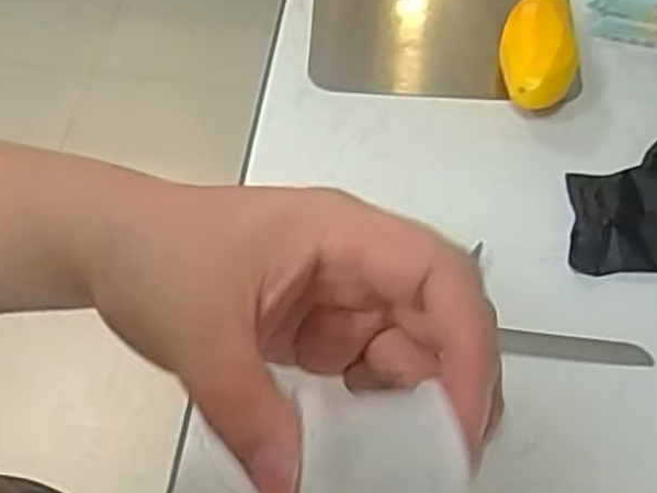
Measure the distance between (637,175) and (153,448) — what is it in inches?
43.12

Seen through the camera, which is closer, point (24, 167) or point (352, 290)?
point (352, 290)

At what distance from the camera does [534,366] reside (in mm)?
693

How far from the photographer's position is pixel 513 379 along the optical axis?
0.681 meters

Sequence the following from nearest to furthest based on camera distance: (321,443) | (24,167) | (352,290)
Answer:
(321,443) → (352,290) → (24,167)

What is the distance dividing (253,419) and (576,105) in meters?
0.738

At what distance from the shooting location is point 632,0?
86.7cm

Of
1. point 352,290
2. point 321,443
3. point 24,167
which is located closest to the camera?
point 321,443

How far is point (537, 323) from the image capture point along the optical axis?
0.711 meters

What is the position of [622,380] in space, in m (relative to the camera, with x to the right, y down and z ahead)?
(0.256, 0.117, 0.687)

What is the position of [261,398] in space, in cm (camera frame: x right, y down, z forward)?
(-1.7, 4.0, 21.3)

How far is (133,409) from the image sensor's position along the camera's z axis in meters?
1.563

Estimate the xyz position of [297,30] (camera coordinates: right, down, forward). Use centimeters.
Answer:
(-3.4, -24.8, 97.0)

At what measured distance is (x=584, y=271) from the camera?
0.739m

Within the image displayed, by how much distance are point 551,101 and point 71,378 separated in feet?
3.758

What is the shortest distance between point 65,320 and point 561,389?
1.175 metres

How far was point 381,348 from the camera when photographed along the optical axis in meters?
0.259

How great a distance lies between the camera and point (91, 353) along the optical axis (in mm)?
1614

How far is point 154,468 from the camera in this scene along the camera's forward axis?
1546mm

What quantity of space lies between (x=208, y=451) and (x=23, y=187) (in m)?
0.404

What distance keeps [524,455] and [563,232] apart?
22.1 cm

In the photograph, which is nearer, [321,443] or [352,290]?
[321,443]
